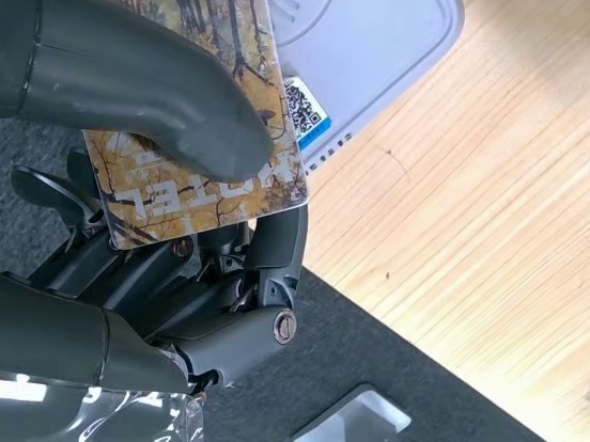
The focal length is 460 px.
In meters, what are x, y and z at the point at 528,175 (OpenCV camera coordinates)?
(0.107, -0.021, 0.223)

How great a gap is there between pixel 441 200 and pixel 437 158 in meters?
0.022

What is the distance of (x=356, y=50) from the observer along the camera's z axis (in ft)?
0.465

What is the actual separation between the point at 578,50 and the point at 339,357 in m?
1.315

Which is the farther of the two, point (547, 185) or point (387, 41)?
point (547, 185)

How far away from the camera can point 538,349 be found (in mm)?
293

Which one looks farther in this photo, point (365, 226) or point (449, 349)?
point (449, 349)

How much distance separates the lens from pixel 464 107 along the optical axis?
19.7 cm

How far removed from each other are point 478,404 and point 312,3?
1.885 meters

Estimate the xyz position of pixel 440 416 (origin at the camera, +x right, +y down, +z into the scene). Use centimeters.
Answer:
(52.5, 71.3, 171.2)

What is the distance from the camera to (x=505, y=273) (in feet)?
0.825

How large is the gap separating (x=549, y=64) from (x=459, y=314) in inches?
5.13

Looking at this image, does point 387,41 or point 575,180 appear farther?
point 575,180

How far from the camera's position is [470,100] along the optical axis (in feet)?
0.643

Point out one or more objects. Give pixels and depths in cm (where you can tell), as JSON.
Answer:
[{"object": "card reader", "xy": [358, 28], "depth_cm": 13.9}, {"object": "room key card", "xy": [200, 196]}]

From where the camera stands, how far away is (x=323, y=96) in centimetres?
14.6

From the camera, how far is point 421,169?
0.205 metres

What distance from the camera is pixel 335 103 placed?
0.148m
